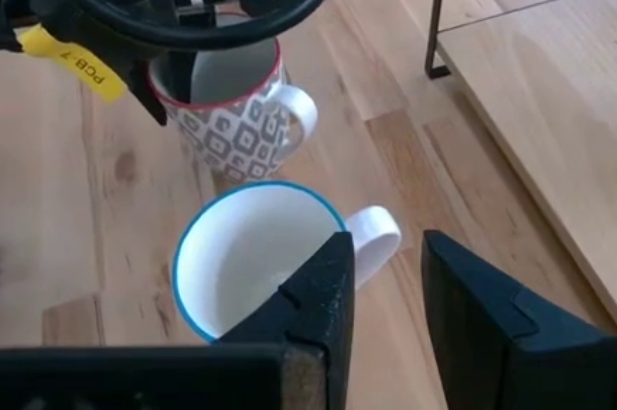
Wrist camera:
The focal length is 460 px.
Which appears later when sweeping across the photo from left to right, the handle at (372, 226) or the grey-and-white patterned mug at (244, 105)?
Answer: The handle
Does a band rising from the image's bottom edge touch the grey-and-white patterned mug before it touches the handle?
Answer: No
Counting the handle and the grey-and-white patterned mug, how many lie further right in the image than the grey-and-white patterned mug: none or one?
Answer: One
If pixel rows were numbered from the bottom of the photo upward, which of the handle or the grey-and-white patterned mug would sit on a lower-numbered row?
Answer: The handle
